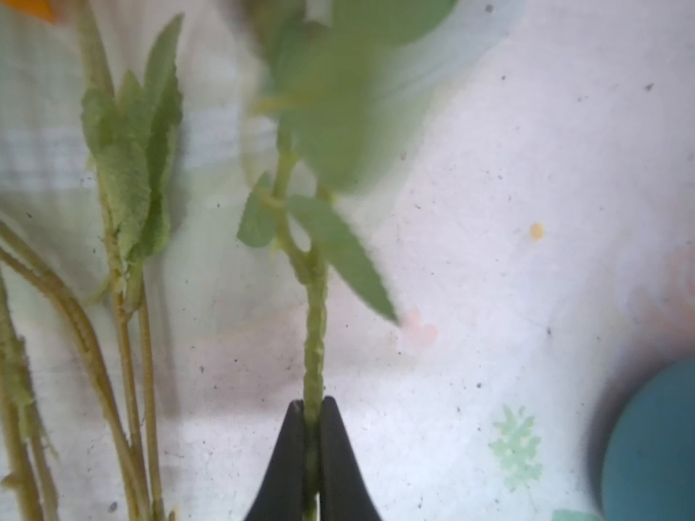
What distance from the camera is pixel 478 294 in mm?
121

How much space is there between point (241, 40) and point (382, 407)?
0.434 ft

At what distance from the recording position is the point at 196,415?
0.330 feet

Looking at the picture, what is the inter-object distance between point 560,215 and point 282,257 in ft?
0.36

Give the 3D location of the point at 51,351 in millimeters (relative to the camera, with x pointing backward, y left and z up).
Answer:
(-87, 98, -28)

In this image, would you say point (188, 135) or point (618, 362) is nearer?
point (188, 135)

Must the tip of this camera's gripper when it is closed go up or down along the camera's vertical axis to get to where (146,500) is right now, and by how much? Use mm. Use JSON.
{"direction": "down", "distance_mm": 30}

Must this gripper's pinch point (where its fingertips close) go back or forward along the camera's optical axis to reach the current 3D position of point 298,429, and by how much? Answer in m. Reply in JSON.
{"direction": "back", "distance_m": 0.017}

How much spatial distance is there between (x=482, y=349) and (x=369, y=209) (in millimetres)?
70

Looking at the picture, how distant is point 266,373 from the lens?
105 millimetres

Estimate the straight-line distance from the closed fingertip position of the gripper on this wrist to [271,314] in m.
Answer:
0.04

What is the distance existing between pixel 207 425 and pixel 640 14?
21.8cm

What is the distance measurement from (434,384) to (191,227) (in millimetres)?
106

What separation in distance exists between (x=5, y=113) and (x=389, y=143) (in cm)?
12.4

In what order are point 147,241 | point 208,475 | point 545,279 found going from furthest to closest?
point 545,279, point 208,475, point 147,241

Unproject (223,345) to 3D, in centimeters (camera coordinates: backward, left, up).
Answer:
(-10.0, 4.5, -2.8)

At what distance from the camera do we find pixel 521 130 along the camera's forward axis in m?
0.12

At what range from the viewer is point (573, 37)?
11.9 cm

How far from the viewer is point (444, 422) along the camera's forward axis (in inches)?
4.87

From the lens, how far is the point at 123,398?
0.306 feet

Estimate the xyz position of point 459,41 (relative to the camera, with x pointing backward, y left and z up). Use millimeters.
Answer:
(-108, -40, 74)

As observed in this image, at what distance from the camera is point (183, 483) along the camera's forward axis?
0.10 metres

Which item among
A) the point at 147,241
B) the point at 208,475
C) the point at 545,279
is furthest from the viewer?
the point at 545,279

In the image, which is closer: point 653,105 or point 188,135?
point 188,135

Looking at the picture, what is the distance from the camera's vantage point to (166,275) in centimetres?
9.3

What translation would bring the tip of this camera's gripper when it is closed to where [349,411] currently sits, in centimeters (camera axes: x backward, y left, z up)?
(-1.9, -1.3, -0.6)
